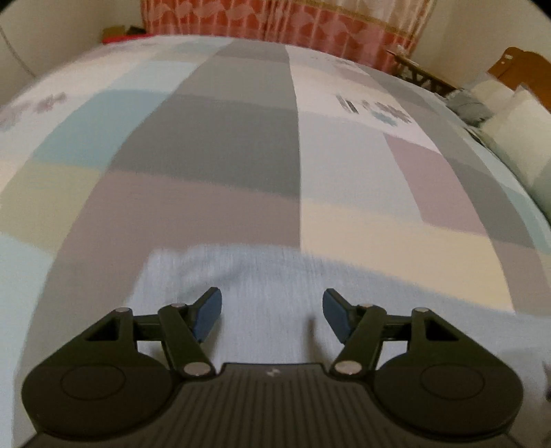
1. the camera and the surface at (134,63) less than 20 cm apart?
no
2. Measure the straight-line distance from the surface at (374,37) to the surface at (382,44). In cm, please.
8.9 cm
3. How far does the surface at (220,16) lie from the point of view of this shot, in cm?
137.5 cm
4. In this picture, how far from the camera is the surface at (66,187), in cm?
22.2 cm
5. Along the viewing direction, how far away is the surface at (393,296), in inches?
8.5 in
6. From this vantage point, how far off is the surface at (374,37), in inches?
58.3 in
